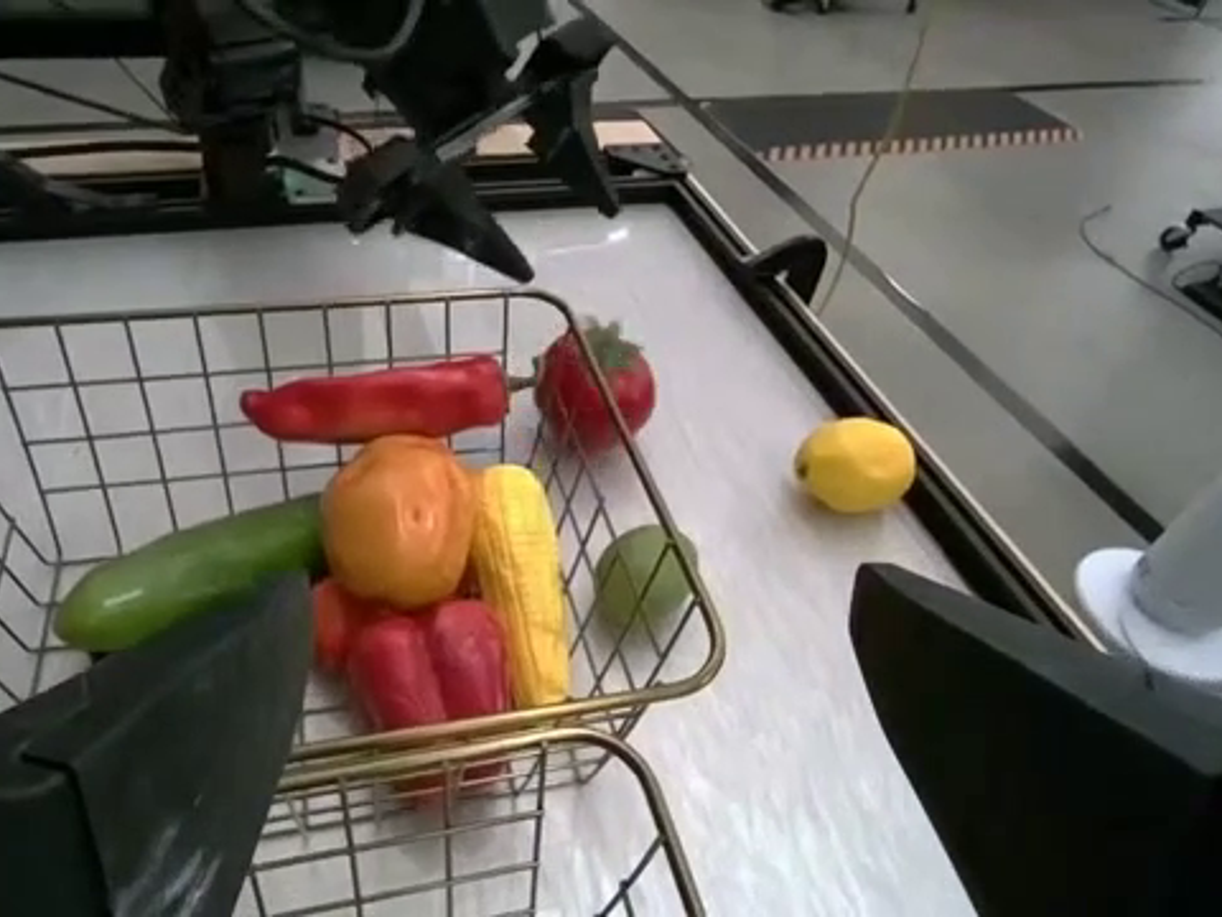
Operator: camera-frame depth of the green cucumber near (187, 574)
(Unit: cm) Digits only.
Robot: 34.7
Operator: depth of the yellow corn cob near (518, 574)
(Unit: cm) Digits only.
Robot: 35.8
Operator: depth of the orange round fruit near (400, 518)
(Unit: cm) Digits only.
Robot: 32.5
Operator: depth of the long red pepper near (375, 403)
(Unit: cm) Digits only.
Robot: 36.9
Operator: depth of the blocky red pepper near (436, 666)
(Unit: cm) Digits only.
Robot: 31.5
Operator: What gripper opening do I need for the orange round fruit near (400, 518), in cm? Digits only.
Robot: 6.1
